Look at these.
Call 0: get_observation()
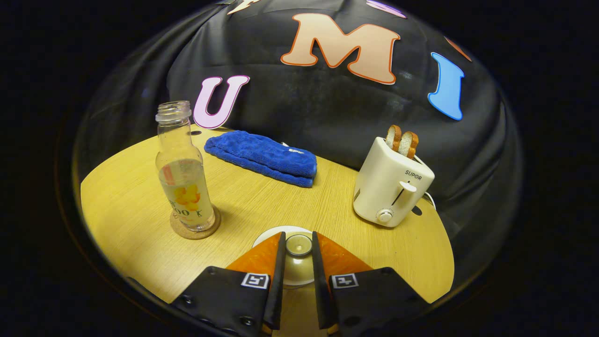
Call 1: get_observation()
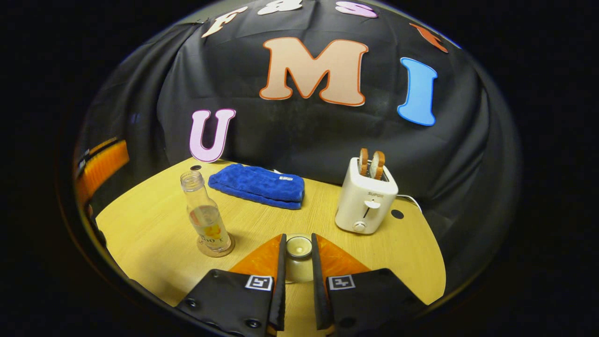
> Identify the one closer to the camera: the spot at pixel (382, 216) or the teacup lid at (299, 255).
the teacup lid at (299, 255)
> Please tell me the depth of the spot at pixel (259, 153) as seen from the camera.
roughly 26.1 in
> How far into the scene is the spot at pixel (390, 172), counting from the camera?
roughly 20.1 in
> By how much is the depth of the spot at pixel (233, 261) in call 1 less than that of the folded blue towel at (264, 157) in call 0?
5.5 in
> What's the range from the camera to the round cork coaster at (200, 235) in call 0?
roughly 6.9 in
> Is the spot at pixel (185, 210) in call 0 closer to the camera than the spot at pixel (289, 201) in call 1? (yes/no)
yes
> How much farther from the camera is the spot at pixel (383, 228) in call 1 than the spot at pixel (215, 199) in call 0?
4.8 in
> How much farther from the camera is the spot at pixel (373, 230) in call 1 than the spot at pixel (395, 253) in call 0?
5.2 in
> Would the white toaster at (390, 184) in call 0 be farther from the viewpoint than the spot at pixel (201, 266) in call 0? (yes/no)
yes
